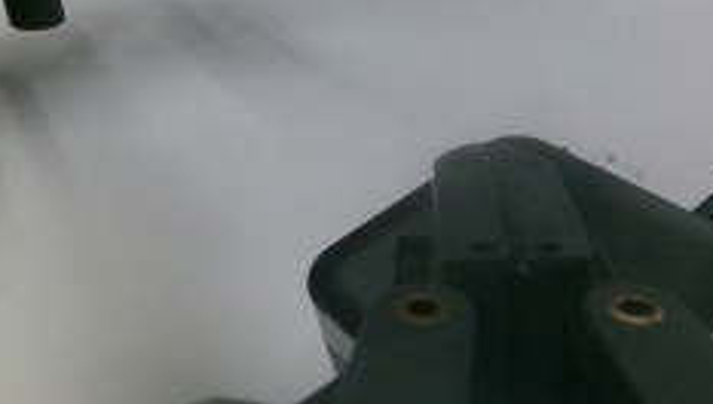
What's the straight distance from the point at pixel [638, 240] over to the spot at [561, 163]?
roughly 26 mm

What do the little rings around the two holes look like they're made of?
They look like brass or a similar metal.

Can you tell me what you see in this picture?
I see my dark gripper in front of a plain, pale grey-white surface, with a small part of a dark object at the top left corner.

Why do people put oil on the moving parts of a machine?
Oil reduces friction, so the parts move smoothly and wear out more slowly.

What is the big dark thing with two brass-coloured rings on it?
Most likely my own gripper

